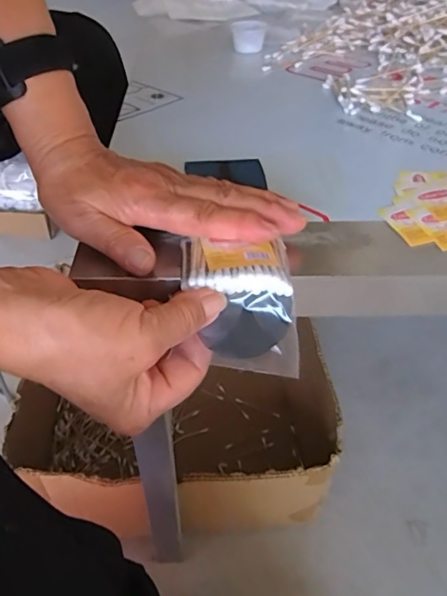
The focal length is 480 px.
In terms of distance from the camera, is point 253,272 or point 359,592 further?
point 359,592

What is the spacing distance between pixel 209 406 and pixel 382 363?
30.0 cm

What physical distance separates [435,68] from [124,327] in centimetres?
50.8

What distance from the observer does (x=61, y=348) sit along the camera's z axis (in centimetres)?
19.2

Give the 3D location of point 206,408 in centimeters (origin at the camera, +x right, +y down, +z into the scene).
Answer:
(-2.7, 16.7, 72.6)

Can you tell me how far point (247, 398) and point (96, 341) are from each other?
0.580 meters

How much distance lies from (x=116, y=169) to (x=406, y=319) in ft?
2.345

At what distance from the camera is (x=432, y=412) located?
76.5 centimetres

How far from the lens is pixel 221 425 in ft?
2.326

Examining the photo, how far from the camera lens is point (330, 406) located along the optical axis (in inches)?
22.52

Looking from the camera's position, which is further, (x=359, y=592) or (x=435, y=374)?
(x=435, y=374)

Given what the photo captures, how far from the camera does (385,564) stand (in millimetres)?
603

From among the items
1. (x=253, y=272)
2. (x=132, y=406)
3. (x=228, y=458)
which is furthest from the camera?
(x=228, y=458)

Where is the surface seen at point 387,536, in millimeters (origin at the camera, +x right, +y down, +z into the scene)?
(206, 302, 623)

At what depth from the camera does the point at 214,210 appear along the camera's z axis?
27.3 cm

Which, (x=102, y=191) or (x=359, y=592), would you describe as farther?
(x=359, y=592)

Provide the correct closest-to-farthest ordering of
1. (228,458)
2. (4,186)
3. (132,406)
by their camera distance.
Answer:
(132,406)
(228,458)
(4,186)

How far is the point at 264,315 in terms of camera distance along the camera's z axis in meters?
0.255

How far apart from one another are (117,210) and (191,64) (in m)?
0.537

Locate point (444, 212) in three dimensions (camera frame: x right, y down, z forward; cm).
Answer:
(14.4, -5.6, 32.0)

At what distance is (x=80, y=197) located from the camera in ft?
0.895

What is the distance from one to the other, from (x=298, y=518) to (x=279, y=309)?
0.452m

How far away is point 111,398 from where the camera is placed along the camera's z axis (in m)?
0.210
